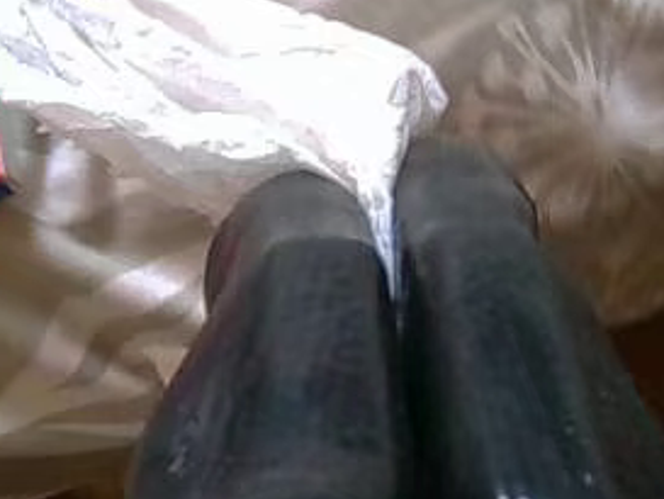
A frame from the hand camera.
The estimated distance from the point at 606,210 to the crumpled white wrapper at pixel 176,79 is 22.1 cm.
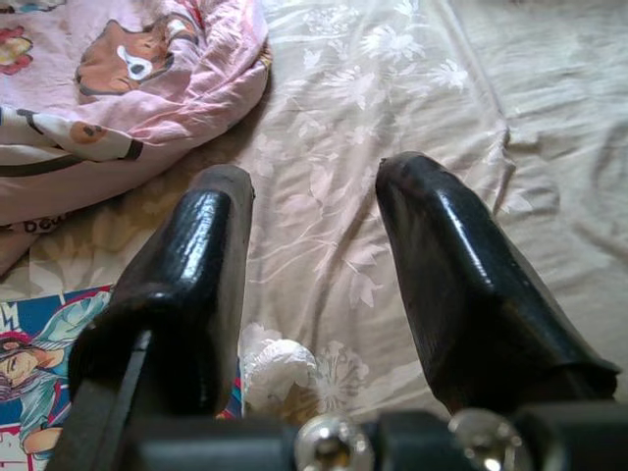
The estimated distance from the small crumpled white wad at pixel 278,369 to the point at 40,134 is 28.7 cm.
